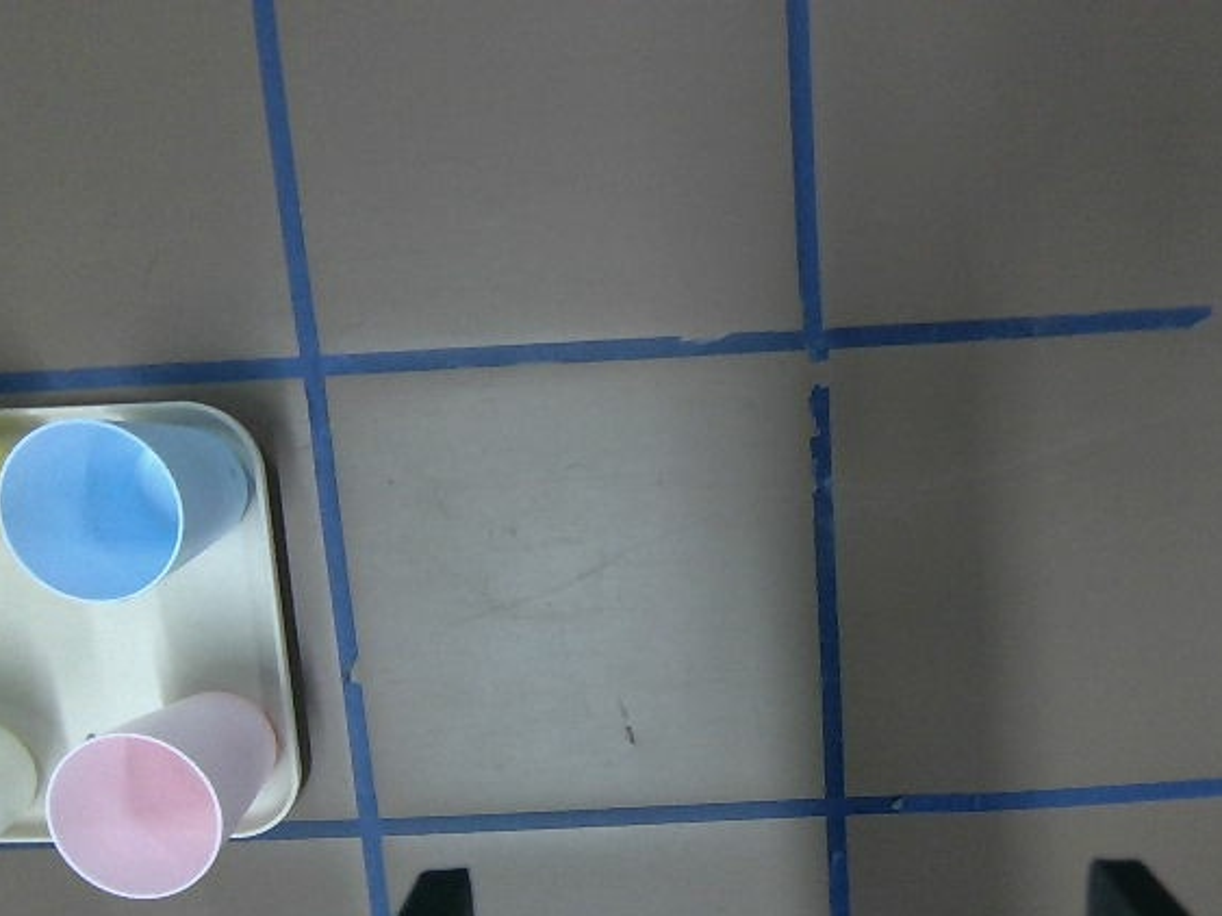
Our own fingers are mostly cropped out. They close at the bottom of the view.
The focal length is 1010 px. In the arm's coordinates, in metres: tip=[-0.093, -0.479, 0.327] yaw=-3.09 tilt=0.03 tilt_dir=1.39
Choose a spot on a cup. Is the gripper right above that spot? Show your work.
Cup: at (148, 797)
Where the gripper would land: (731, 545)
Offset right in the image ≈ -0.281 m
Offset up in the image ≈ -0.112 m
Image right, in the arm's axes = (cos(yaw), sin(yaw)) = (cos(-3.09), sin(-3.09)) = (-0.999, -0.052)
Image up, in the arm's axes = (-sin(yaw), cos(yaw)) = (0.052, -0.999)
Move = offset right × image right + offset up × image up = -0.281 × (-0.999, -0.052) + (-0.112) × (0.052, -0.999) = (0.275, 0.127) m
New position = tip + move = (-0.093, -0.479) + (0.275, 0.127) = (0.182, -0.352) m
Length of the move = √(0.275² + 0.127²) = 0.303 m
Lined up (within 0.02 m)? 0.303 ≥ 0.02, so no
